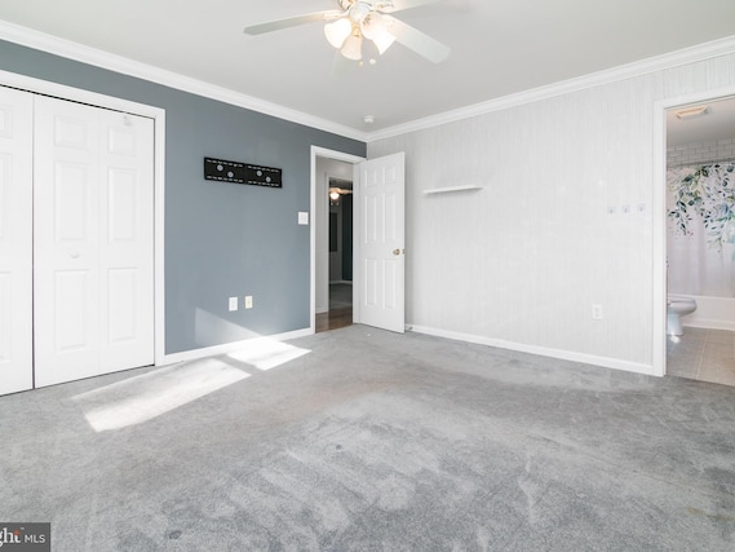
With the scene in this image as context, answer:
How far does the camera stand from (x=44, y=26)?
262 cm

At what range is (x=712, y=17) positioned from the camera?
2424 mm

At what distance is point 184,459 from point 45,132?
2.47 metres

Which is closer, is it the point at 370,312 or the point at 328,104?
the point at 328,104

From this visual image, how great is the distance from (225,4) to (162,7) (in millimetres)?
386

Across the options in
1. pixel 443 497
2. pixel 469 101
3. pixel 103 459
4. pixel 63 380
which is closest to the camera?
pixel 443 497

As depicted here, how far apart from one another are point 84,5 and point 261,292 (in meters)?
2.48

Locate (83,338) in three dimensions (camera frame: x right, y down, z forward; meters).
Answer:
(-2.10, 0.46, 3.02)

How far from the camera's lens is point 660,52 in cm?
287

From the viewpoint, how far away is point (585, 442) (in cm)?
200

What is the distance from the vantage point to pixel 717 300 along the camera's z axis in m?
4.97

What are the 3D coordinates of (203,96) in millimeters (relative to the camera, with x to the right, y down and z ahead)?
(-1433, -1573, 3547)

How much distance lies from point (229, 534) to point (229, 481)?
33 cm

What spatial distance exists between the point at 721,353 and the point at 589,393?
2112mm

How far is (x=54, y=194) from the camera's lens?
2866mm

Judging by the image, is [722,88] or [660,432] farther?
[722,88]

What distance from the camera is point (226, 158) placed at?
371cm

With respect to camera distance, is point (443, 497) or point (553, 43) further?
point (553, 43)

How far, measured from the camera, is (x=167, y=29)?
8.66ft

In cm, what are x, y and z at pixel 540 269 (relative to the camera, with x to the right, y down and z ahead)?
(160, -6, 368)

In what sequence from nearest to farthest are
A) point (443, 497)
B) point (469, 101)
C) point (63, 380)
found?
1. point (443, 497)
2. point (63, 380)
3. point (469, 101)

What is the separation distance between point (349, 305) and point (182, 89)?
4.16 metres

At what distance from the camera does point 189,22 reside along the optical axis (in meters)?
2.55
